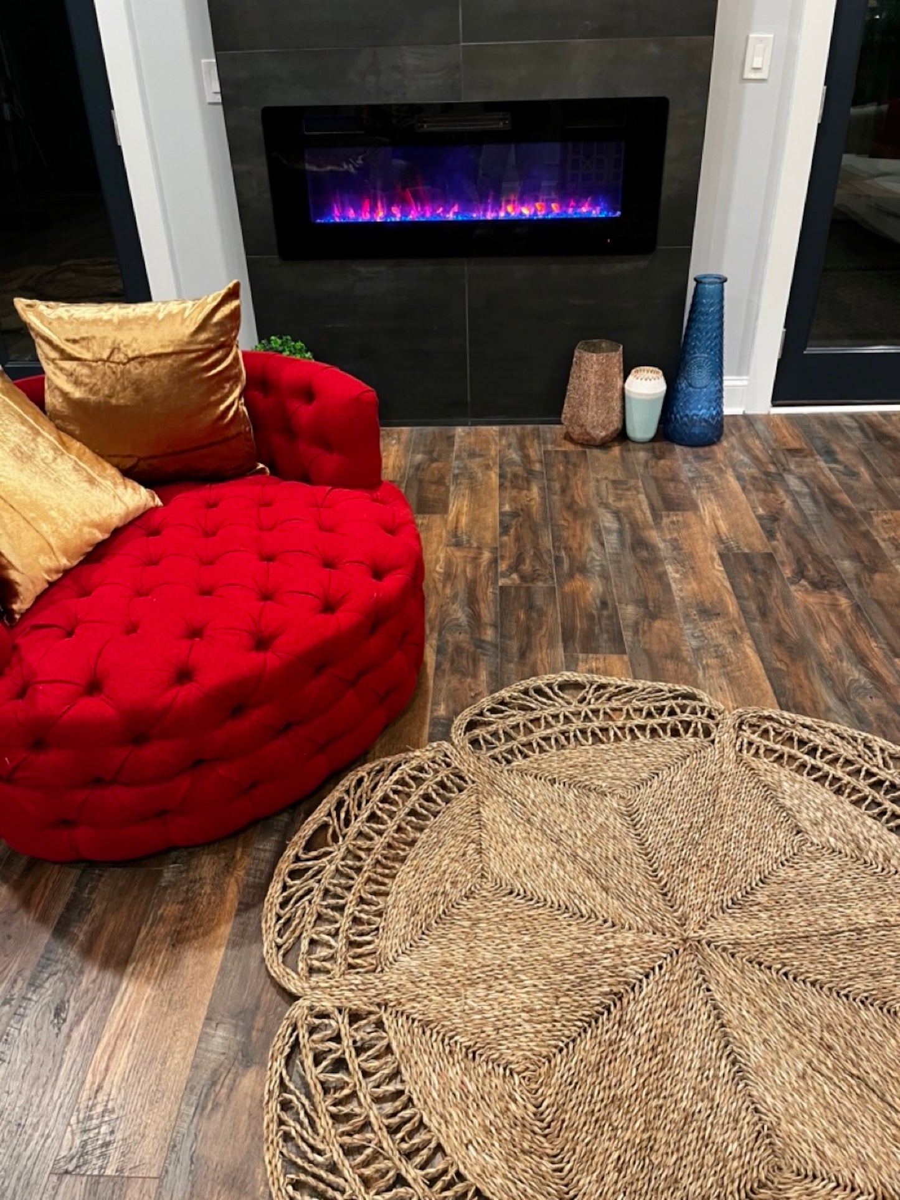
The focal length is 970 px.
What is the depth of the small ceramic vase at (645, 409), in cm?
342.2
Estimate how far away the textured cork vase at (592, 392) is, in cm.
340.0
